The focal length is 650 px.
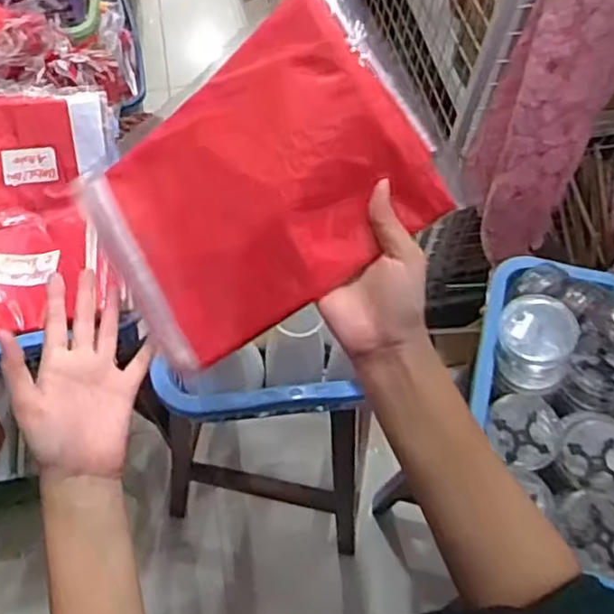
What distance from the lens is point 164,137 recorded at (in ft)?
1.551

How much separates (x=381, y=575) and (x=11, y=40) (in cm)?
135.2

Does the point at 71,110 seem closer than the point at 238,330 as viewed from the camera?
No

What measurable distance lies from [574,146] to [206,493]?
1075 millimetres

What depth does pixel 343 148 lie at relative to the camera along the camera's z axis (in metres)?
0.422

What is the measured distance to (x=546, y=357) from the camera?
865 mm

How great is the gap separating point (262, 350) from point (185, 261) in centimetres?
32.7

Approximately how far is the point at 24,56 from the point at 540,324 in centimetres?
109.9

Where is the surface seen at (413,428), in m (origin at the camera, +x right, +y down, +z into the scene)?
(0.071, 0.082, 0.450)

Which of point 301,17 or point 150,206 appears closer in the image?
point 301,17

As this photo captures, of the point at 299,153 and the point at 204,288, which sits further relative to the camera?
the point at 204,288

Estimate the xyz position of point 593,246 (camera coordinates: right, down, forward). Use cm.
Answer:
(56.6, -12.1, 131.6)

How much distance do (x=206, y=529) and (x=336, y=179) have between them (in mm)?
1255

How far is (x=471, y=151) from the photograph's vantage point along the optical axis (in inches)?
46.31

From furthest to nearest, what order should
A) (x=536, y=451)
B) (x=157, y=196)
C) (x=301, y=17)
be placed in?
(x=536, y=451), (x=157, y=196), (x=301, y=17)

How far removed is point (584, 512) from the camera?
0.781 m

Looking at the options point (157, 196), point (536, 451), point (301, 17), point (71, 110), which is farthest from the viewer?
point (71, 110)

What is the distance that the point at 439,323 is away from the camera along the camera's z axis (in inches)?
65.99

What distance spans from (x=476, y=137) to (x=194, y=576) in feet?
3.604

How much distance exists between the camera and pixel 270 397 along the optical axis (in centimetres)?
72.8

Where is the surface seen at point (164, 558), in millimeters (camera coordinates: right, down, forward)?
(-322, 565, 1471)

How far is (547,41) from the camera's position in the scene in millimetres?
877

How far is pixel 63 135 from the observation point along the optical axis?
0.946 meters
